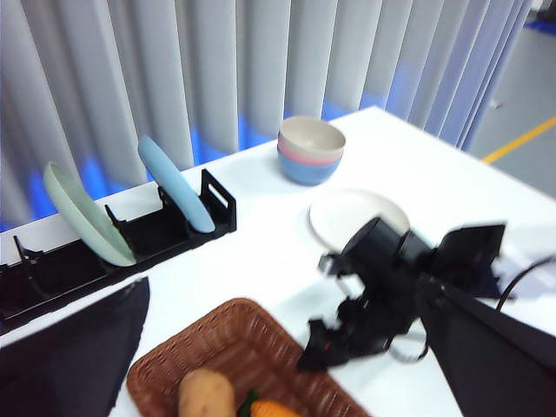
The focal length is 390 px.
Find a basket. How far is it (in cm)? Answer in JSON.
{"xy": [235, 340], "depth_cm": 58.9}
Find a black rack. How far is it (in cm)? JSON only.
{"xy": [166, 229], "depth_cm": 74.7}
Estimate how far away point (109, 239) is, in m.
0.647
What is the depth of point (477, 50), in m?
1.464
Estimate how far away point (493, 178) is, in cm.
101.7
